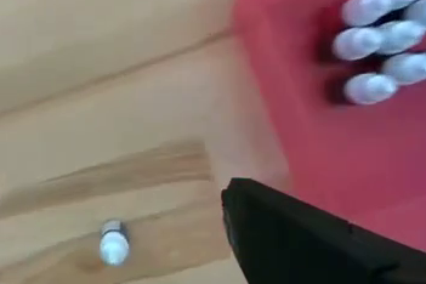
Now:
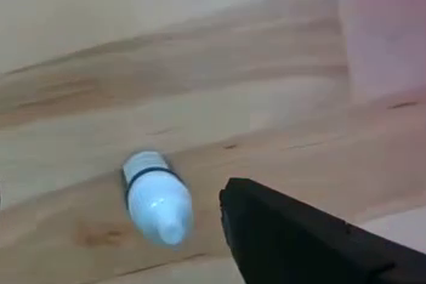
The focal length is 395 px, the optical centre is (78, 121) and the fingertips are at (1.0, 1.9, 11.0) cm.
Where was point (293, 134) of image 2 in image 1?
[188, 210]
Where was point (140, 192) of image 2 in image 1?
[105, 242]
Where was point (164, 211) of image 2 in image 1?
[116, 253]
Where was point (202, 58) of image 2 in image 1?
[139, 173]
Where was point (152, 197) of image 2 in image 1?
[110, 245]
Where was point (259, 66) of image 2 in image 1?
[167, 176]
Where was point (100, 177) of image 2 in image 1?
[90, 233]
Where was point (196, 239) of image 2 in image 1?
[138, 267]
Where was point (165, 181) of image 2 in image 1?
[117, 237]
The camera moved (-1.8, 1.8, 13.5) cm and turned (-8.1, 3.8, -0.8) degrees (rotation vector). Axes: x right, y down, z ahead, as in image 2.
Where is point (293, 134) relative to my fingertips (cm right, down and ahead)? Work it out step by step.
Same point in image 1: (188, 210)
Lens distortion: small
With the camera's turn undone = (188, 210) rotated by (8.1, -3.8, 0.8) degrees = (157, 153)
Disparity in x = 157 - 293 = -136 px
Pixels from centre = 157 - 78 = 79 px
Depth = (focal length · move right - pixels from centre · move ahead) / disparity = (395 · (-1.8) - 79 · 13.5) / (-136) = (-711 - 1066.5) / (-136) = -1777.5 / (-136) = 13.1 cm
Right of the camera = (x - centre x) · depth / focal length = (293 - 78) · 13.1 / 395 = 7.1 cm
Down from the camera = (y - centre y) · depth / focal length = (134 - 121) · 13.1 / 395 = 0.4 cm
Offset = (right, down, depth) - fingertips = (7.1, 0.4, 13.1) - (1.0, 1.9, 11.0) = (6.1, -1.5, 2.1) cm
Between the fingers? no
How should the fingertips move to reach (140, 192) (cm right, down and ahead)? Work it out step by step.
Same point in image 1: (105, 242)
Lens distortion: small
With the camera's turn undone = (105, 242) rotated by (8.1, -3.8, 0.8) degrees = (77, 183)
Disparity in x = 77 - 140 = -63 px
Pixels from centre = 77 - 78 = -1 px
Depth = (focal length · move right - pixels from centre · move ahead) / disparity = (395 · (-1.8) - (-1) · 13.5) / (-63) = (-711 - (-13.5)) / (-63) = -697.5 / (-63) = 11.1 cm
Right of the camera = (x - centre x) · depth / focal length = (140 - 78) · 11.1 / 395 = 1.7 cm
Down from the camera = (y - centre y) · depth / focal length = (192 - 121) · 11.1 / 395 = 2.0 cm
Offset = (right, down, depth) - fingertips = (1.7, 2.0, 11.1) - (1.0, 1.9, 11.0) = (0.7, 0.1, 0.1) cm
Between the fingers? yes
